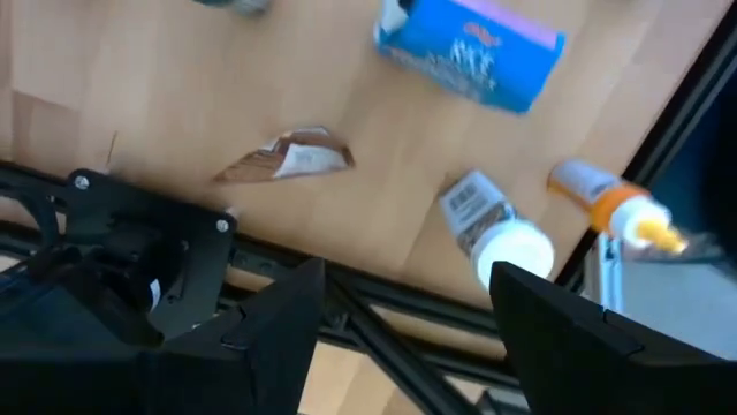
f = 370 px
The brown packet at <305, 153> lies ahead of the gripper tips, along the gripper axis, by 14 cm.
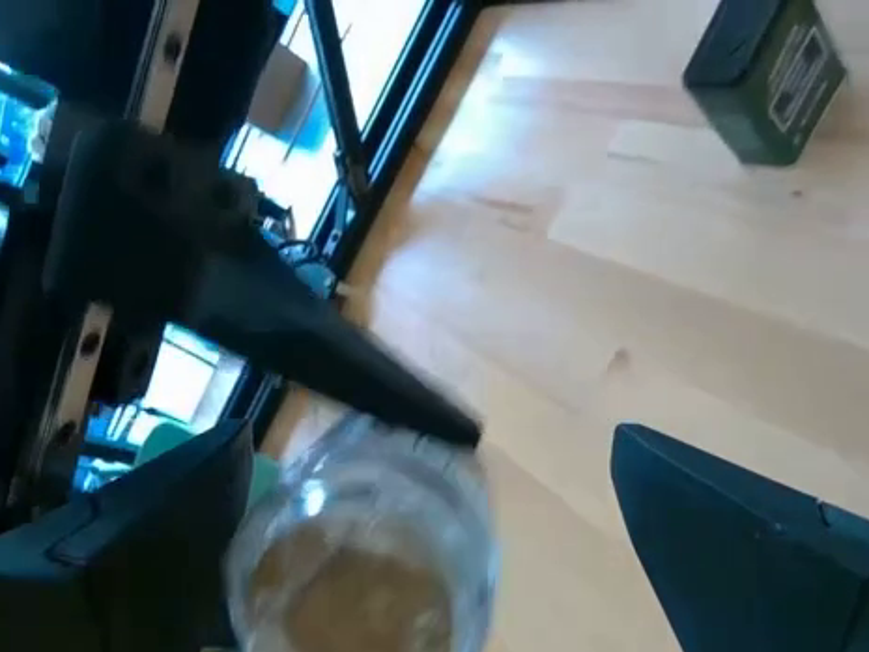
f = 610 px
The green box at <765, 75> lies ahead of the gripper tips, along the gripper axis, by 20 cm.
